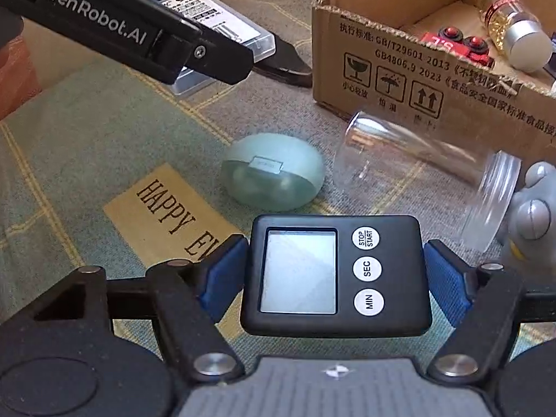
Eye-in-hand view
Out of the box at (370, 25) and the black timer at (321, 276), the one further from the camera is the box.
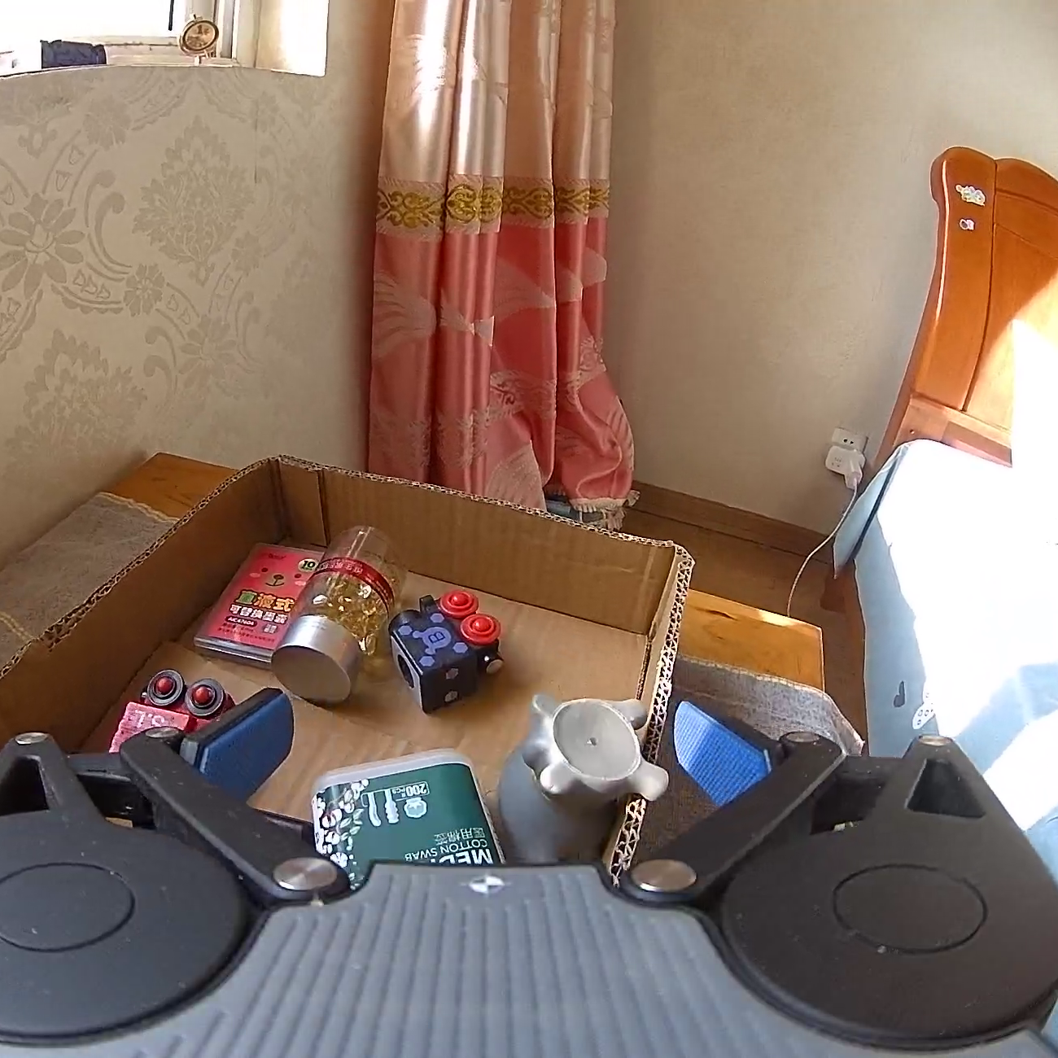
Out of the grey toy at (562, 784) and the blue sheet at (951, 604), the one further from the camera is the blue sheet.
